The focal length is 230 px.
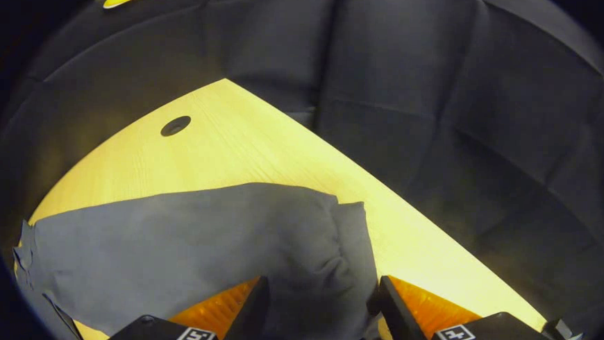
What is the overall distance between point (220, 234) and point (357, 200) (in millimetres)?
131

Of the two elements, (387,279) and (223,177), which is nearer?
(387,279)

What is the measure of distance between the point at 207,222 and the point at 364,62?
42.5cm

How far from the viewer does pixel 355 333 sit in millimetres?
107

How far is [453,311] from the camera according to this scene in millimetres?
71

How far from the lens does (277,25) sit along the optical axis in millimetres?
383

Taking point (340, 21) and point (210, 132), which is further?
point (340, 21)

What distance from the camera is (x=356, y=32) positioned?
0.361 meters

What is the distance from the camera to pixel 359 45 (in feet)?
1.234

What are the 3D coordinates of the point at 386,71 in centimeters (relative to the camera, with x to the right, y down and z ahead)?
(16.3, -23.0, 38.7)

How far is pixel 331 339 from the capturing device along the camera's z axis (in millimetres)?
106

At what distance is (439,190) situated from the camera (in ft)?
1.533

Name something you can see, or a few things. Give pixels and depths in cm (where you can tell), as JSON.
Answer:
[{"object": "cuff", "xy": [352, 247], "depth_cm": 15.6}, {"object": "sleeve", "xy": [53, 282]}]

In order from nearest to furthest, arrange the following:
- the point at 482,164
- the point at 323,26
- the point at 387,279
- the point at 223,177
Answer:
1. the point at 387,279
2. the point at 223,177
3. the point at 482,164
4. the point at 323,26

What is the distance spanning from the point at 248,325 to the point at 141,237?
16.0 cm

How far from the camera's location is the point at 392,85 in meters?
0.400

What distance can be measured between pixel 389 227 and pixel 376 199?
36 mm

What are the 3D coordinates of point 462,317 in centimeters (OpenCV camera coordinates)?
(7.6, 7.9, 6.2)
